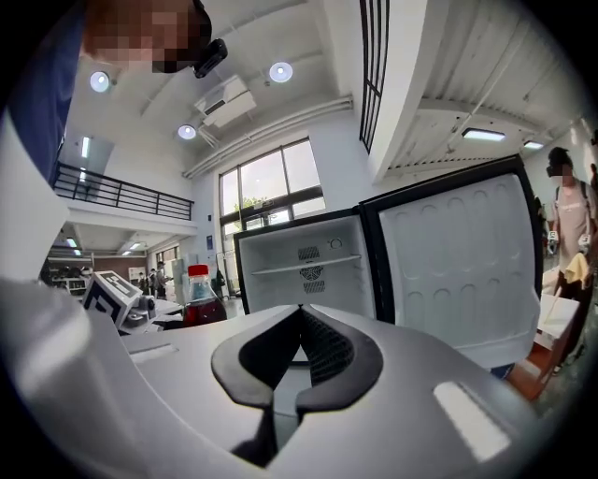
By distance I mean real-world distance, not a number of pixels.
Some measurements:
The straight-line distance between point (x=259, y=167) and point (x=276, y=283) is 4.71 m.
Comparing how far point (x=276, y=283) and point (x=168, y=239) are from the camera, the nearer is point (x=276, y=283).
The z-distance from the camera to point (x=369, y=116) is 2.20 m.
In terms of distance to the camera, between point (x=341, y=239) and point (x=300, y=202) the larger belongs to point (x=300, y=202).
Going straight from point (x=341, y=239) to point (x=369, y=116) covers 3.22 m.
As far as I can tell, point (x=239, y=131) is 3.88 m from the camera.
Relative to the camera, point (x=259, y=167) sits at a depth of 4.38 m.
